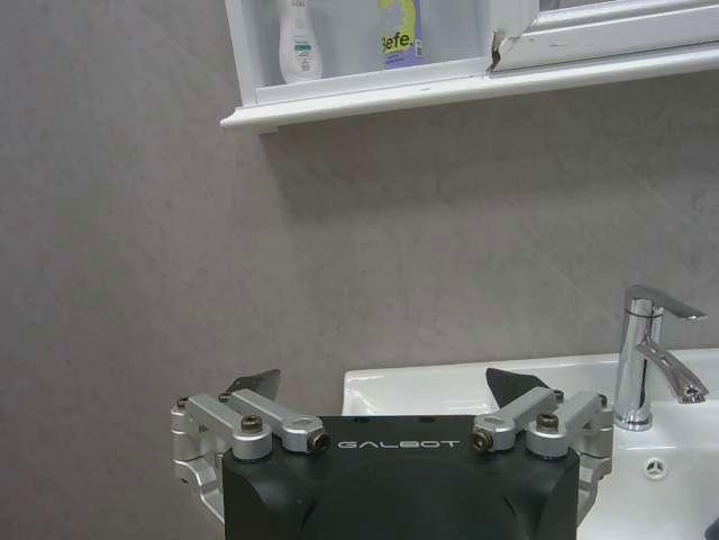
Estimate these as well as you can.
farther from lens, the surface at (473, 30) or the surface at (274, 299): the surface at (274, 299)
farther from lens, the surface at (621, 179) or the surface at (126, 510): the surface at (126, 510)
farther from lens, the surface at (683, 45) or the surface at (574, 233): the surface at (574, 233)
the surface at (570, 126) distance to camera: 0.561 meters
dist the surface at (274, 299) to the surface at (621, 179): 0.510 meters
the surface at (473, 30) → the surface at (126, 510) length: 0.981 meters
